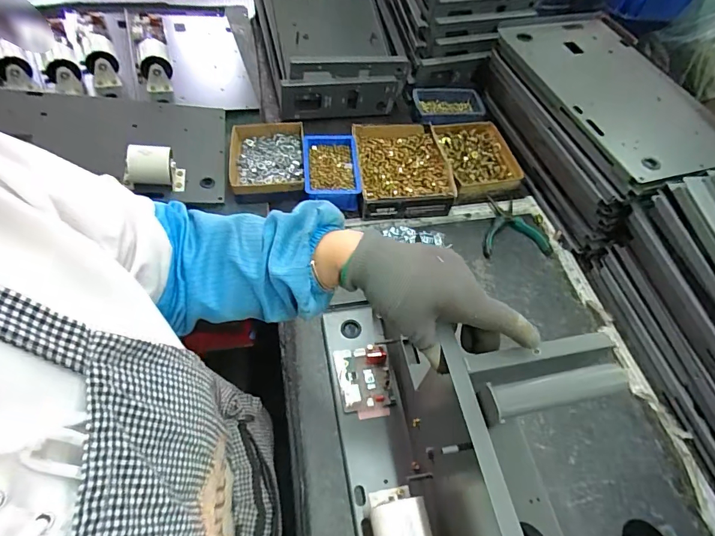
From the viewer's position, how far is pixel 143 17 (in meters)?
1.035

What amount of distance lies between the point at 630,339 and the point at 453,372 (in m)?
0.463

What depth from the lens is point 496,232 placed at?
2.487 feet

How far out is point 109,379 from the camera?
8.92 inches

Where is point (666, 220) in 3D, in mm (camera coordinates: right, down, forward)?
(427, -66, 585)

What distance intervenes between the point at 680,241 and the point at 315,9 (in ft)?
2.955

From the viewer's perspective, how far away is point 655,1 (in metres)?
1.070

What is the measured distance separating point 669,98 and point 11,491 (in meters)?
0.940

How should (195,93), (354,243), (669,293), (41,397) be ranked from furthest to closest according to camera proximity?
(195,93), (669,293), (354,243), (41,397)

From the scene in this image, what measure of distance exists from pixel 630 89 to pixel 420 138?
0.373 m

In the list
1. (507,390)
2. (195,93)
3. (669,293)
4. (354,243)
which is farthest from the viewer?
(195,93)

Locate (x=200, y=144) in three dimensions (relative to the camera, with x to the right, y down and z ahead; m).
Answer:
(-0.305, -0.240, 0.818)

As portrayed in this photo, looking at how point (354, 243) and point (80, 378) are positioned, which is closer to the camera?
point (80, 378)

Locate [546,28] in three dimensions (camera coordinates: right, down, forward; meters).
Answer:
(0.375, -0.475, 0.837)

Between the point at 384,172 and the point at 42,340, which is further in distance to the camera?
the point at 384,172

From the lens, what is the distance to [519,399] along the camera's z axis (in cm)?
32.7

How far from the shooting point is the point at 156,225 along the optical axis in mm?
327

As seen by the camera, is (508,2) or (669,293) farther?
(508,2)

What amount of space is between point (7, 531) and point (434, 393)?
1.564ft

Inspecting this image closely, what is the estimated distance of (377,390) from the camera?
570 mm

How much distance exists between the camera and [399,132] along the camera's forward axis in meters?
0.837

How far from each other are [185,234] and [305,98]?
588mm

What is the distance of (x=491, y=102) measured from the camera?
882 millimetres
